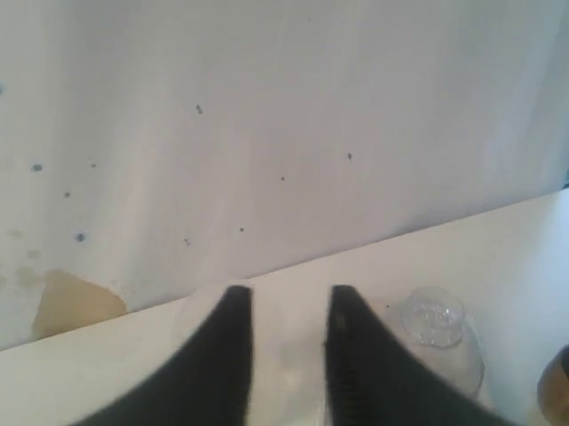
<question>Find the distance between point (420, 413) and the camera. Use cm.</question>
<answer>Roughly 6.3 centimetres</answer>
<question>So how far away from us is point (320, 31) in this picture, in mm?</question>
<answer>Roughly 463 millimetres</answer>
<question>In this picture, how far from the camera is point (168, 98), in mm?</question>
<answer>Roughly 444 millimetres</answer>
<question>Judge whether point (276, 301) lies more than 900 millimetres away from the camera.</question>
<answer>No</answer>
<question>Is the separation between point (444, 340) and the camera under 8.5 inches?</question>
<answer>No</answer>
